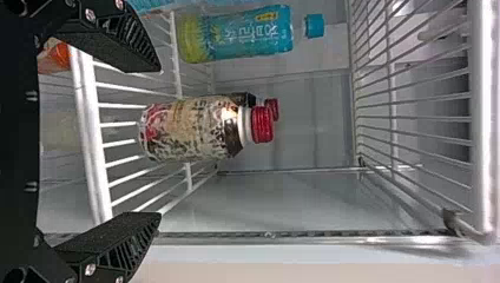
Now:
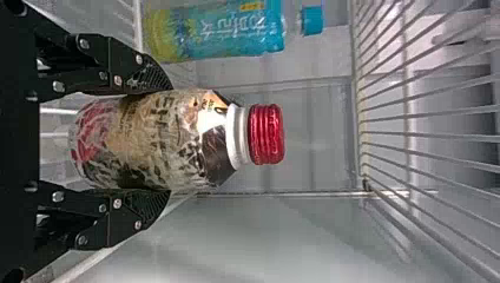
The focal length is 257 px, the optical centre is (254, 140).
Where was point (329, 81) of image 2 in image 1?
[330, 73]
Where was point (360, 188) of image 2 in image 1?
[356, 165]
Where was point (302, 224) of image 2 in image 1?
[308, 190]
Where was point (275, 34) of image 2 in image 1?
[285, 39]
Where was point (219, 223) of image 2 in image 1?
[242, 191]
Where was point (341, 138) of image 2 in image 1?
[340, 122]
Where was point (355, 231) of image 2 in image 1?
[349, 194]
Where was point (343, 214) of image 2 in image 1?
[341, 183]
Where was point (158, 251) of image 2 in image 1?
[200, 209]
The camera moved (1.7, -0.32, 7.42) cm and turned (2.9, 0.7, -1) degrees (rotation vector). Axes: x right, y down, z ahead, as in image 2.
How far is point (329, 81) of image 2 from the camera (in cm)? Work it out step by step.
In image 1: (330, 73)
Lens distortion: small
With the camera's turn undone = (330, 73) rotated by (-2.9, -0.7, 1) degrees = (327, 88)
Shift in y = 88 - 81 = 7 px, too small to triangulate
Estimated depth ~ 43.2 cm
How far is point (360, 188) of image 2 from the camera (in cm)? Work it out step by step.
In image 1: (356, 165)
Lens distortion: small
With the camera's turn undone = (356, 165) rotated by (-2.9, -0.7, 1) degrees = (352, 180)
Shift in x = 352 - 360 = -8 px, too small to triangulate
Estimated depth ~ 42.1 cm
